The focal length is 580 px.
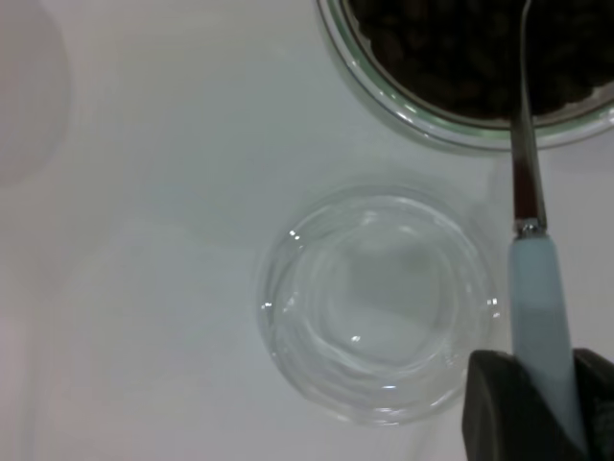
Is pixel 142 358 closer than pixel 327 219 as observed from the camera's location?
No

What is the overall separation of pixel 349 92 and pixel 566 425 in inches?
5.22

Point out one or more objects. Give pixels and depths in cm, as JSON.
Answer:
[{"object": "pale-blue-handled metal spoon", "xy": [539, 307], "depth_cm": 10.4}]

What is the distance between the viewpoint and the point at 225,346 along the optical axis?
239 mm

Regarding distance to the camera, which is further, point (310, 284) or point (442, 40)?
point (310, 284)

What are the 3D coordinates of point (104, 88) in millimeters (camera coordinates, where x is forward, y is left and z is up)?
(223, 75, 56)

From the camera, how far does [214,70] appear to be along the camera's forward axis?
21.5cm

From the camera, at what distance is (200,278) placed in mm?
234

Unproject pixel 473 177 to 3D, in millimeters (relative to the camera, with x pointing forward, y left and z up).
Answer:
(208, -61, 21)

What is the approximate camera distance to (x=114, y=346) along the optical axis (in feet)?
0.81

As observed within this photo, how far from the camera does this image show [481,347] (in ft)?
0.73

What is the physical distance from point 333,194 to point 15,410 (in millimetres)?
174

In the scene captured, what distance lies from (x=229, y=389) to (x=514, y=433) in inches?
6.60

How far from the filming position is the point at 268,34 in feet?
0.69

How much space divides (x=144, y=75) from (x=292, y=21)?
5.9 centimetres

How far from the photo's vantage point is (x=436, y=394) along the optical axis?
0.751 ft

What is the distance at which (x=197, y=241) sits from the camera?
0.23 metres

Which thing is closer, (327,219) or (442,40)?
(442,40)
